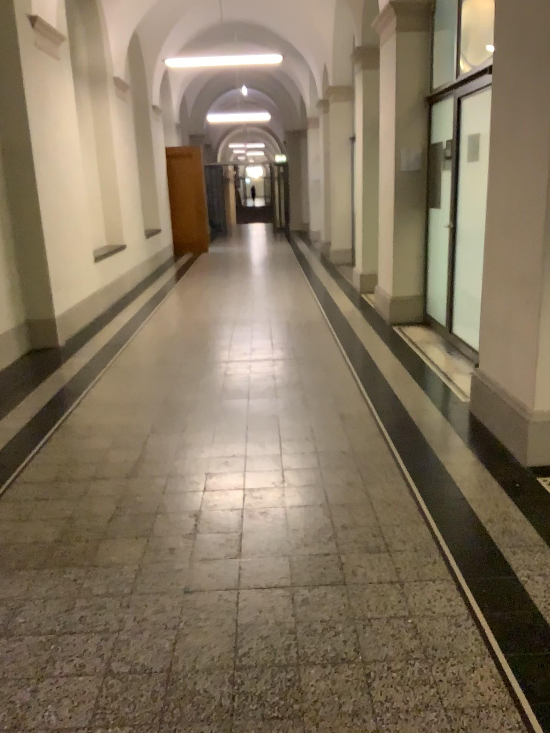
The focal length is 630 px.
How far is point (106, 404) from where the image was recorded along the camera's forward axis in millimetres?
4471

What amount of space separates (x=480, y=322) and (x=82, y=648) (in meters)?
2.66

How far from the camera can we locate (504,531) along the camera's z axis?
2.66 m

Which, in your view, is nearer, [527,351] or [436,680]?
[436,680]

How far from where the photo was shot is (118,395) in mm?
4647

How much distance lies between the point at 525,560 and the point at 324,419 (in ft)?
5.76

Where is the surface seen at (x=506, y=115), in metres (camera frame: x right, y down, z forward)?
(1.17, -1.27, 3.18)

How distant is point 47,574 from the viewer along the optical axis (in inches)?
98.2

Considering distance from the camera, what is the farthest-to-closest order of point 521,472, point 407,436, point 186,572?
1. point 407,436
2. point 521,472
3. point 186,572

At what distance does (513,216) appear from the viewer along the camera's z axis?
333 cm

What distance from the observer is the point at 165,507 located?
118 inches

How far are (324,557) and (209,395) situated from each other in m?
2.18

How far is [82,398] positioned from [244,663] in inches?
119

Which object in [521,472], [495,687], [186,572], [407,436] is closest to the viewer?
[495,687]

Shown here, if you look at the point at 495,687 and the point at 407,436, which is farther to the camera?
the point at 407,436

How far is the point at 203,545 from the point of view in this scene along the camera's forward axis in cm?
266

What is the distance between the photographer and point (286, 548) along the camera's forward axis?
8.58 ft

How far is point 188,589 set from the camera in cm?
237

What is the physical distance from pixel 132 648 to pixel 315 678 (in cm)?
61

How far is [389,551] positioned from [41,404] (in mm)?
2861

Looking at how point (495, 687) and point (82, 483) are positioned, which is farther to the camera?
point (82, 483)

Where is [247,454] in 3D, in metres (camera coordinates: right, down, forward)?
(-0.15, 0.49, 3.54)

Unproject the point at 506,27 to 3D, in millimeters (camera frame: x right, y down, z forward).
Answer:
(1114, -1627, 3019)
